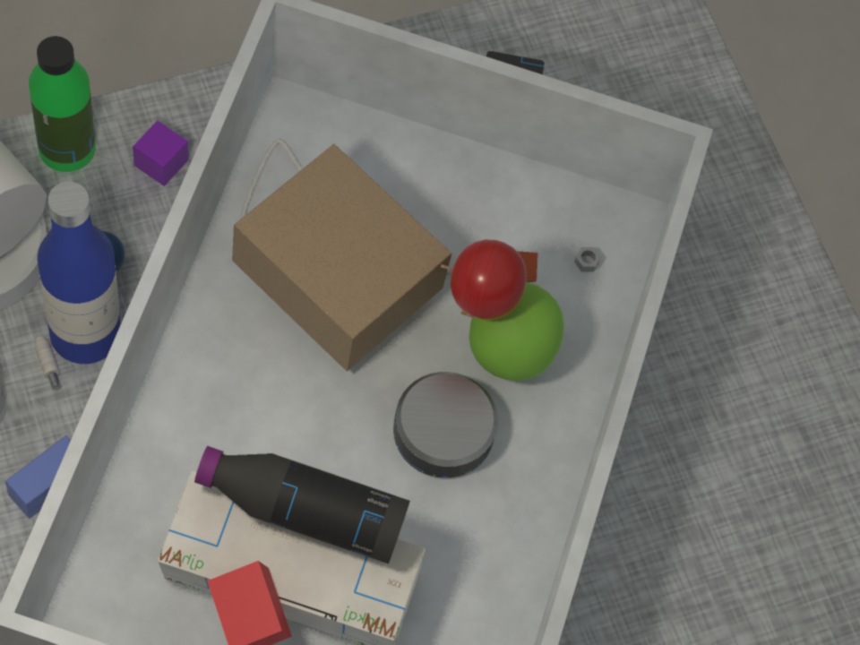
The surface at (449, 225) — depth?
1.86 m

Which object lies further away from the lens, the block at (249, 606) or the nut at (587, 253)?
the nut

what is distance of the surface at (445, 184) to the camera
1.87 m

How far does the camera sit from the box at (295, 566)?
1.63 m

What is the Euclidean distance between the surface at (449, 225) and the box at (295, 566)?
0.38 m

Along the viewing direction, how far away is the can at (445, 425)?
1.73 m

